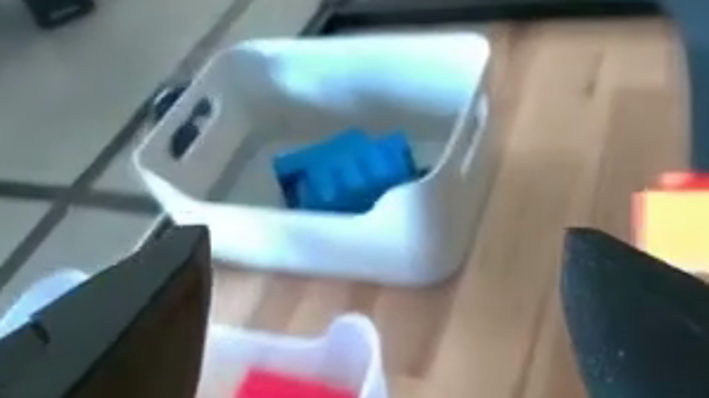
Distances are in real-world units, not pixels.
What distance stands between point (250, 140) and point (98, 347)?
47.6 centimetres

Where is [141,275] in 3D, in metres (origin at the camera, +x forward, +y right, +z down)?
(0.086, -0.024, 0.009)

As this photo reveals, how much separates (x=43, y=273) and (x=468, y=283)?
168.0 centimetres

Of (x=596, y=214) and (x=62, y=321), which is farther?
(x=596, y=214)

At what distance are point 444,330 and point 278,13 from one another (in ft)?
7.568

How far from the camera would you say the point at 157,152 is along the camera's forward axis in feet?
1.519

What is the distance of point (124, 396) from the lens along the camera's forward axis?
7.1 centimetres

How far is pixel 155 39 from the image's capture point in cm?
267.6

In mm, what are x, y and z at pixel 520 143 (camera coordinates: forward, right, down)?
(488, 104, -36)

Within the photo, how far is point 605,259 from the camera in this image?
9.7 cm

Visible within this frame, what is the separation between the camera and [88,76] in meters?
2.607

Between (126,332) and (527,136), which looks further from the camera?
(527,136)

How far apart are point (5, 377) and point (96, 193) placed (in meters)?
2.116

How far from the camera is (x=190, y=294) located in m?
0.091

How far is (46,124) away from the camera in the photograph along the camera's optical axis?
7.972 ft

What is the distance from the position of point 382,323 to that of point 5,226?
1.908m

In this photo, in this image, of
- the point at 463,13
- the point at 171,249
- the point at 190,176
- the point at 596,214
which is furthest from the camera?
the point at 463,13

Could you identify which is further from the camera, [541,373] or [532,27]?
[532,27]

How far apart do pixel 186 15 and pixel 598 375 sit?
282.6 centimetres

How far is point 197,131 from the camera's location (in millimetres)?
504

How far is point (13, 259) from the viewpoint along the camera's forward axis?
6.384 feet

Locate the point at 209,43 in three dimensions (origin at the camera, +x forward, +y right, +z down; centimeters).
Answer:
(254.8, -49.1, -52.6)

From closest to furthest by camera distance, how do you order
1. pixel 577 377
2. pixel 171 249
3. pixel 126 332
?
pixel 126 332
pixel 171 249
pixel 577 377
